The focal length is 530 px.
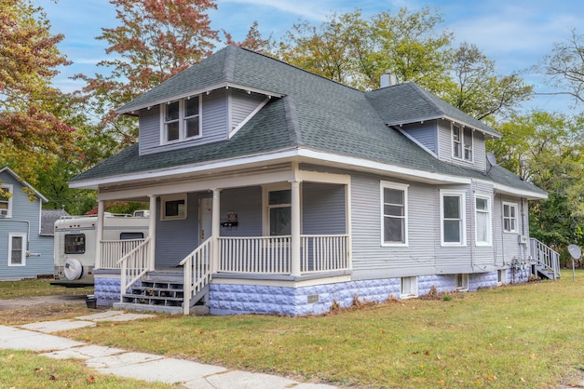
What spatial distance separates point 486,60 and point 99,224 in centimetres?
2776

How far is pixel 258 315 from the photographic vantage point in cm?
1106

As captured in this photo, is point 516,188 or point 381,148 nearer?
point 381,148

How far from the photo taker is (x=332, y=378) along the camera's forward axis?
6.00 metres

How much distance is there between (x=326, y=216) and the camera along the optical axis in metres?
12.8

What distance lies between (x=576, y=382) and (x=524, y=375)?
545 millimetres

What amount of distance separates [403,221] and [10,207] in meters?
21.5

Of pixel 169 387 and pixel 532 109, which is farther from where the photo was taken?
pixel 532 109

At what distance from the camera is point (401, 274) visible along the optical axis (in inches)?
554

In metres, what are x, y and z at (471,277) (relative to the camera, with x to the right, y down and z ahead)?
(5.78, 2.68, 17.02)

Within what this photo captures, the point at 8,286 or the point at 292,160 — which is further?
the point at 8,286

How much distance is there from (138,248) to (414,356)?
8.88 m

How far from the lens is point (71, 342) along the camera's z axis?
28.3 feet

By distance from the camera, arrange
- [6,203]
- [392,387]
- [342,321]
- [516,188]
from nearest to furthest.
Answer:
[392,387], [342,321], [516,188], [6,203]

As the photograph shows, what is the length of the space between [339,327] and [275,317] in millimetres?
1862

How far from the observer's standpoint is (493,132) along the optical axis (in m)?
18.8

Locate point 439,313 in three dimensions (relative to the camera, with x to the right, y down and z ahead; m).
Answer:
(3.10, 2.50, 11.15)

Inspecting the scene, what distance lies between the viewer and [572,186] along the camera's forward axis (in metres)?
27.4

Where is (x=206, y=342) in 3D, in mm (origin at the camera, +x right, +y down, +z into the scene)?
(-1326, 2285, 8207)

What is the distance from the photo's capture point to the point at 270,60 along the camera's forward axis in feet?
54.4

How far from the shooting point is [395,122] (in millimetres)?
17003

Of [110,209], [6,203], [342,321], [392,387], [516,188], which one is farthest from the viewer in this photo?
[110,209]

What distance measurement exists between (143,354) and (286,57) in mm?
27070
